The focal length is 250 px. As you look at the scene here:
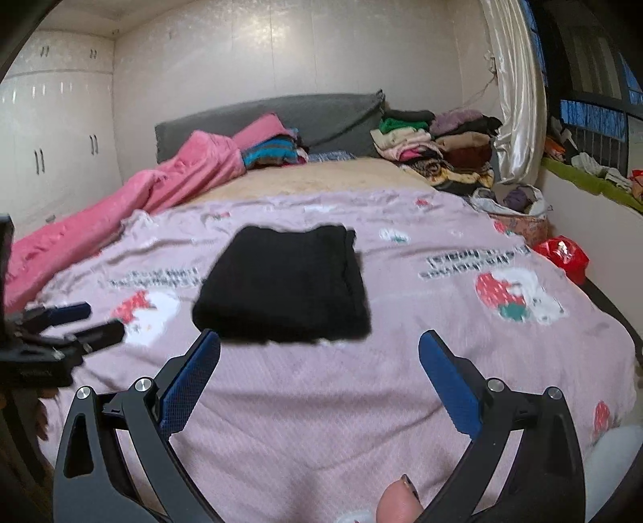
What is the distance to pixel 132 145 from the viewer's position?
1.923 meters

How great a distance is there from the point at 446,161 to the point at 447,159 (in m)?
0.014

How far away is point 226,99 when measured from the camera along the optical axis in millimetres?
1850

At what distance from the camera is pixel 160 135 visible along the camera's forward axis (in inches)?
70.45

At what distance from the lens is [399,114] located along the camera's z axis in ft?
4.878

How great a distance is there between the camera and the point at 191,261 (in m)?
0.437

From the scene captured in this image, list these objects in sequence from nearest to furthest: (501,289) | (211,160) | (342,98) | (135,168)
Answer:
(501,289) → (211,160) → (342,98) → (135,168)

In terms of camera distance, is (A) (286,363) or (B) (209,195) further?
(B) (209,195)

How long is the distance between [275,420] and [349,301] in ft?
0.454

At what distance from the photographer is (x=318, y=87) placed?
72.86 inches

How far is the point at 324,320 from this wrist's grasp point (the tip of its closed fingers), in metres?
0.123

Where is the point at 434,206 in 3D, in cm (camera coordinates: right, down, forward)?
(32.3, -16.5, 63.1)

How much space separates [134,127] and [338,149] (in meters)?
2.276

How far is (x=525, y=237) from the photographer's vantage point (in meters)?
1.065

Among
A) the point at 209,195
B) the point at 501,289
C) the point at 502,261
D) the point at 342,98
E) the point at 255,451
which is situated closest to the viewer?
the point at 255,451

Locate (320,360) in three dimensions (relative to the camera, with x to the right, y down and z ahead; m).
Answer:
(0.000, 0.094, 0.230)

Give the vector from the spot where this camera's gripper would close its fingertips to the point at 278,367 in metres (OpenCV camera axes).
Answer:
(-0.041, 0.063, 0.093)

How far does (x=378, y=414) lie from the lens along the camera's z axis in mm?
173

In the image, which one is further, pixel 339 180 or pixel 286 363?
pixel 339 180

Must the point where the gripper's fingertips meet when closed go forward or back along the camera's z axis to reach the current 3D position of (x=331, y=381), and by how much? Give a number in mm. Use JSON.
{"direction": "forward", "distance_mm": 75}

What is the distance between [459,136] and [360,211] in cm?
145.4

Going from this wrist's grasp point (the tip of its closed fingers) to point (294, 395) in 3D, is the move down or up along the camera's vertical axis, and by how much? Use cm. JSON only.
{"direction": "down", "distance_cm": 7.4}

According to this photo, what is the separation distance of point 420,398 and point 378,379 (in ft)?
0.142

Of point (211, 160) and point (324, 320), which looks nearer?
point (324, 320)

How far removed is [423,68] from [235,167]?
2.083 m

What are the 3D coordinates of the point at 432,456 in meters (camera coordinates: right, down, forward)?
(0.086, 0.146, 0.131)

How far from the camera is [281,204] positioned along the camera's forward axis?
28.04 inches
